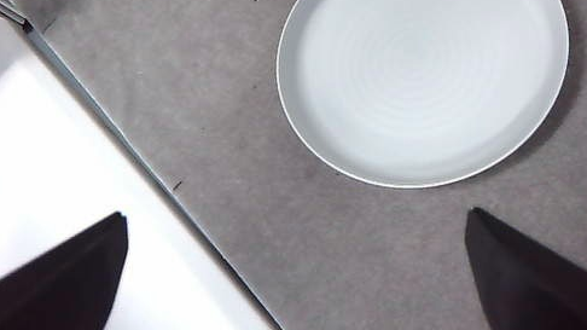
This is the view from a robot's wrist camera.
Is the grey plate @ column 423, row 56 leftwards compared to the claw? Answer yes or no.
no
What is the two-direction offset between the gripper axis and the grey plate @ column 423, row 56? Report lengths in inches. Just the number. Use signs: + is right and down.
(3.3, 1.4)
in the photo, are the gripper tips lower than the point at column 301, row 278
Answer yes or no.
no
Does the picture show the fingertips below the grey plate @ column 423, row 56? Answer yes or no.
yes
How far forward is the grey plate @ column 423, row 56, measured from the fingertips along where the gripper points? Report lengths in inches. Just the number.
9.6
